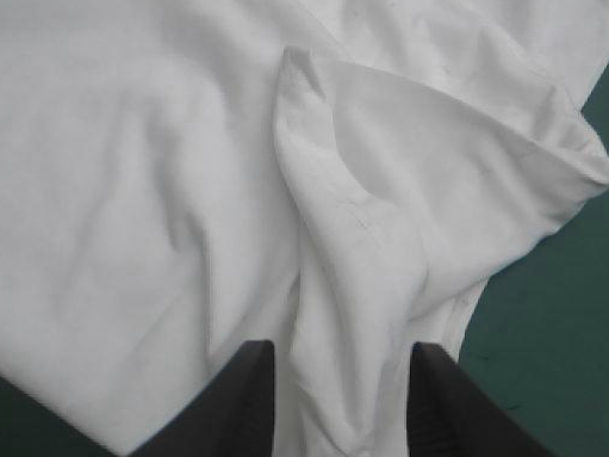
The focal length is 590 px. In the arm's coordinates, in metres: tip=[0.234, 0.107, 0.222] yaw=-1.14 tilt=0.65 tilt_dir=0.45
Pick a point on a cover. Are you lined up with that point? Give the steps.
Cover: pixel (366, 251)
Where the gripper would land if lowered straight down: (339, 393)
Offset right in the image ≈ 0.010 m
Offset up in the image ≈ 0.055 m
Image right, in the arm's axes = (cos(yaw), sin(yaw)) = (cos(-1.14), sin(-1.14)) = (0.418, -0.909)
Image up, in the arm's axes = (-sin(yaw), cos(yaw)) = (0.909, 0.418)
Move = offset right × image right + offset up × image up = 0.010 × (0.418, -0.909) + 0.055 × (0.909, 0.418) = (0.054, 0.014) m
Goal = tip + move = (0.234, 0.107) + (0.054, 0.014) = (0.288, 0.121) m
Distance to move = √(0.054² + 0.014²) = 0.056 m
Lined up (within 0.02 m)? 0.056 ≥ 0.02, so no
